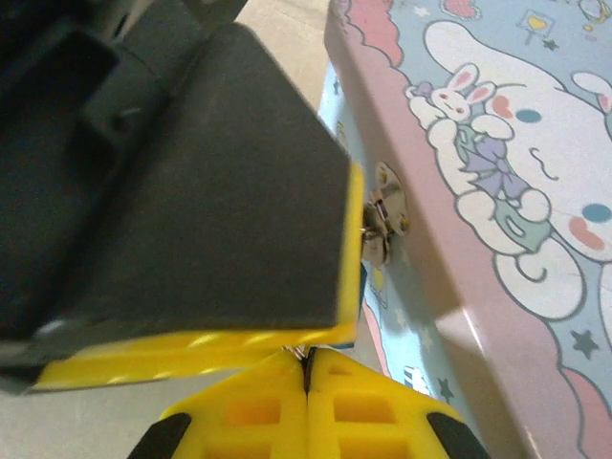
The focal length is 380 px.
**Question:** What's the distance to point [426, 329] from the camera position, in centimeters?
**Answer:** 9.9

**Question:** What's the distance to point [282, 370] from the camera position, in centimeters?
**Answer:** 8.0

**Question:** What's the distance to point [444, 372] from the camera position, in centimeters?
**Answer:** 9.3

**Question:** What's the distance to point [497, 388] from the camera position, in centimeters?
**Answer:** 7.4

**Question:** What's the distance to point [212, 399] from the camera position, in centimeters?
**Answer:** 6.9

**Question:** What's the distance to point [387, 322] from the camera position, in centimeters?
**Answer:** 12.9

